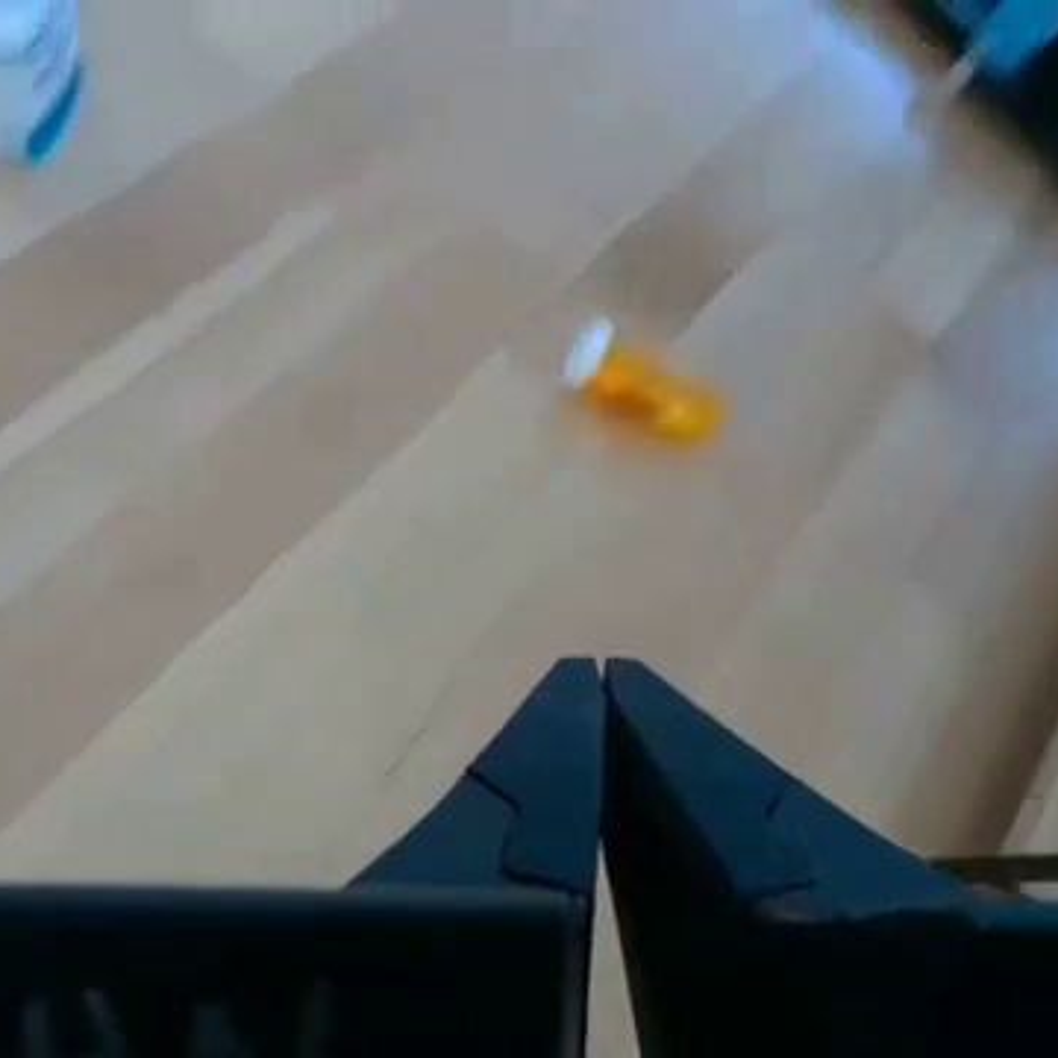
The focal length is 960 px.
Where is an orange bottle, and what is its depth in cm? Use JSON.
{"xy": [624, 380], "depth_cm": 38.2}
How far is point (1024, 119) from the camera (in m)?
0.537
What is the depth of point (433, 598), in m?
0.326
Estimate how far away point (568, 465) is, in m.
0.363
